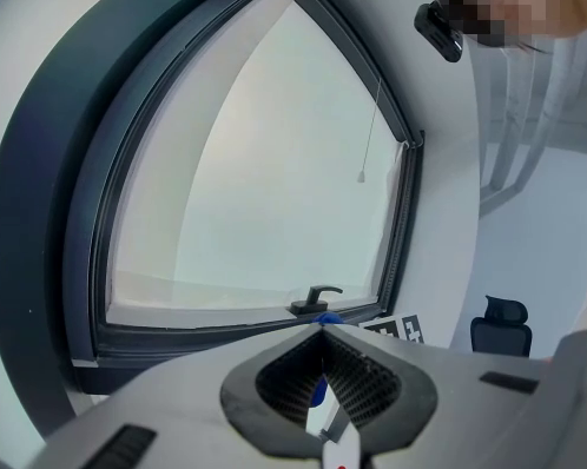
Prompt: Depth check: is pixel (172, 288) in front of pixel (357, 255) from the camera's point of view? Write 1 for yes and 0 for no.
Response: 1

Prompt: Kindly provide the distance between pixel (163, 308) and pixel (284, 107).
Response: 41.7 centimetres

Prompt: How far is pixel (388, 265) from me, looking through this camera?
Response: 64.1 centimetres

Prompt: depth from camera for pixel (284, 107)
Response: 32.0 centimetres

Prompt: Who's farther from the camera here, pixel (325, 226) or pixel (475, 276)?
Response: Pixel (475, 276)

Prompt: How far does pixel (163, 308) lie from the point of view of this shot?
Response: 23.9 centimetres

